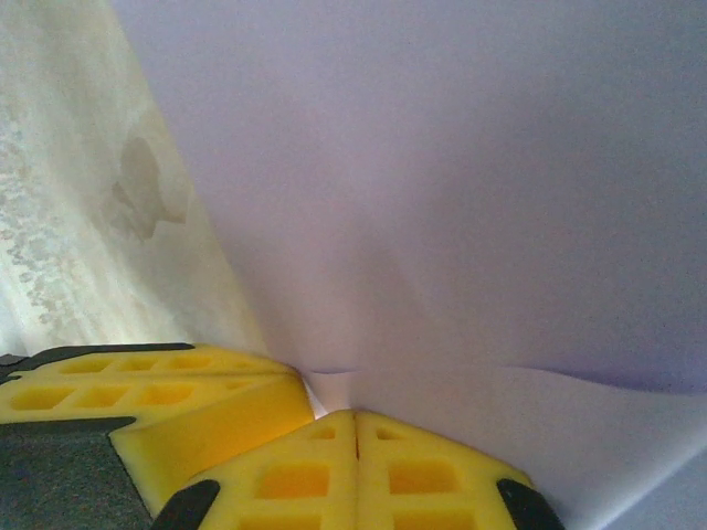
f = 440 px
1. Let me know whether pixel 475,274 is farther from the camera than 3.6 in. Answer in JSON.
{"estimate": false}
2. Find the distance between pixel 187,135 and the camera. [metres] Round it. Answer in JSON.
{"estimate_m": 0.10}
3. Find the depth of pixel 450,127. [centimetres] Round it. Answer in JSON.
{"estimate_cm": 6}
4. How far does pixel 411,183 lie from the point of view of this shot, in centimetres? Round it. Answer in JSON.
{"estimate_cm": 6}
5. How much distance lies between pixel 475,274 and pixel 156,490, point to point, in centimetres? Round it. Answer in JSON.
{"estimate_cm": 6}
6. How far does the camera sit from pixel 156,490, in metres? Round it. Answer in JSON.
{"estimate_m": 0.07}
